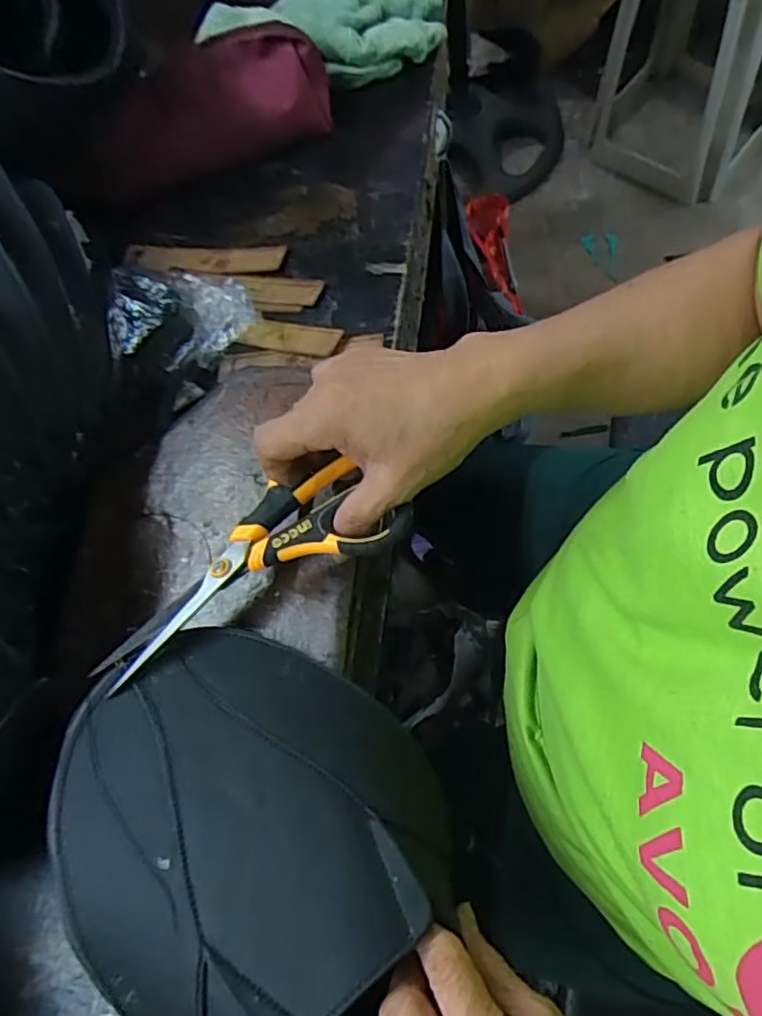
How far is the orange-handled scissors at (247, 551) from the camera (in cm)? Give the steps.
Edge pixels: (93, 674), (402, 506)
Actual size across the view: about 19.3 cm
Apparent size = sqrt((402 - 93)^2 + (674 - 506)^2) = 352 px
Focal length: about 620 px
Distance from the camera = focal length * actual size / apparent size = 620 * 19.3 / 352 = 34.0 cm
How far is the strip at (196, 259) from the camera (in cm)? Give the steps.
Edge pixels: (126, 259), (285, 261)
Actual size across the view: about 12.6 cm
Apparent size = sqrt((285 - 126)^2 + (261 - 259)^2) = 159 px
Distance from the camera = focal length * actual size / apparent size = 620 * 12.6 / 159 = 49.1 cm
